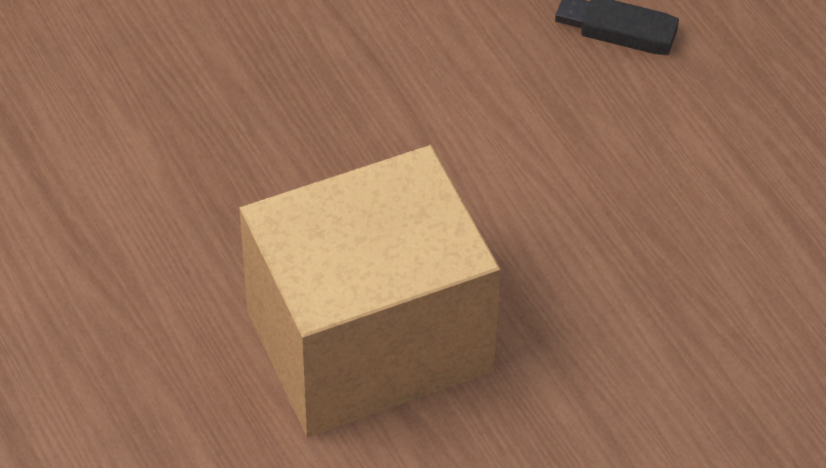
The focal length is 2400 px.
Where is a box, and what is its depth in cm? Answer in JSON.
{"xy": [370, 289], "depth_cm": 83.6}
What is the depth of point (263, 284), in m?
0.861
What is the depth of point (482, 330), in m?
0.869
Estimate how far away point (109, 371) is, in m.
0.894
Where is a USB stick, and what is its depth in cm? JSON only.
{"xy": [620, 23], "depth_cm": 98.8}
